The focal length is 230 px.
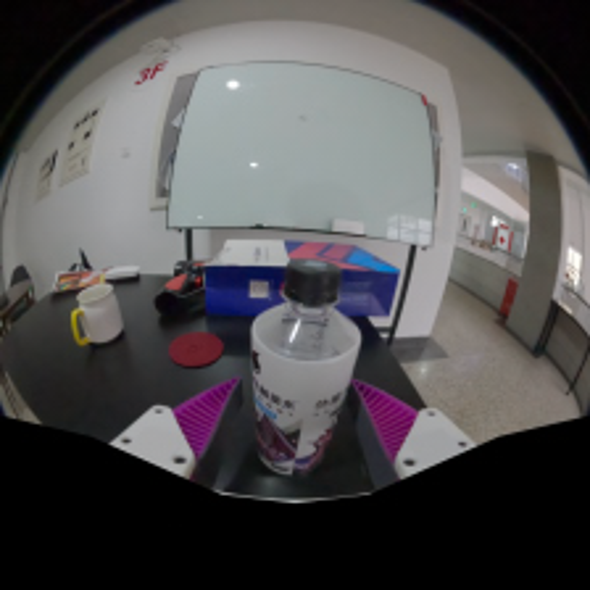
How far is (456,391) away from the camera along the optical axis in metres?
1.249

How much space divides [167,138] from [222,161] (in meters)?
0.694

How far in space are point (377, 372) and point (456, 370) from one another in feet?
5.749

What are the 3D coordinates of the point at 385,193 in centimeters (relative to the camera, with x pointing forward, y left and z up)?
(89.1, -39.8, 44.3)

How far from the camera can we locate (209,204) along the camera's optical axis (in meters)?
0.849

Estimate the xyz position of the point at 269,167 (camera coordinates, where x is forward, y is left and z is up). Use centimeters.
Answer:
(82.7, 10.3, 51.3)

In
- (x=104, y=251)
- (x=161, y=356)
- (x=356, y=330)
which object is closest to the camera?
(x=356, y=330)

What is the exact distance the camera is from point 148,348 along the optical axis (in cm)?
31.3

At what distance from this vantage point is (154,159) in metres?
1.052

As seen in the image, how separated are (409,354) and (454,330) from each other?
94.2 centimetres

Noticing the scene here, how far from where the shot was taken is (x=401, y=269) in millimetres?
1460

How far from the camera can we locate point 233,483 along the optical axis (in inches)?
5.91

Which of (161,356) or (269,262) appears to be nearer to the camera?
(161,356)

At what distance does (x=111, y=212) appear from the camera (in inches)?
45.41

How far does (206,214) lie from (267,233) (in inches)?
18.48

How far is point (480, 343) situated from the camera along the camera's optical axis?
1.861 meters

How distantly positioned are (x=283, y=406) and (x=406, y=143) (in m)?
1.181

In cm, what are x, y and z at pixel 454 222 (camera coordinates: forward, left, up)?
(136.9, -120.1, 54.2)

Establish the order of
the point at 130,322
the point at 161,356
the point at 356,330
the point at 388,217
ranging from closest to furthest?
the point at 356,330
the point at 161,356
the point at 130,322
the point at 388,217

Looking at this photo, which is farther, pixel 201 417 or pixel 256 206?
pixel 256 206

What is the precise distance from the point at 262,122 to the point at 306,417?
1030 millimetres

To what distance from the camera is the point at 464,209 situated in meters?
3.585
